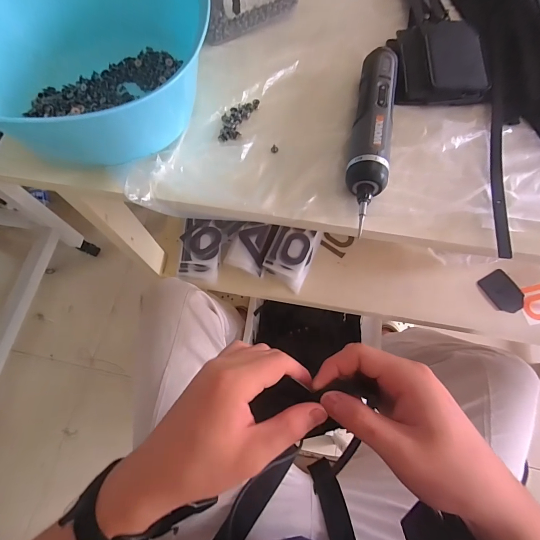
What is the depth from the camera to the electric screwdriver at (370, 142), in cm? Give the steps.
Edge pixels: (377, 47), (360, 236)
Real size parallel to the image plane: about 18.2 cm
Apparent size = sqrt((377 - 360)^2 + (236 - 47)^2) = 190 px
Focal length: about 320 px
Depth = focal length * real size / apparent size = 320 * 18.2 / 190 = 30.7 cm
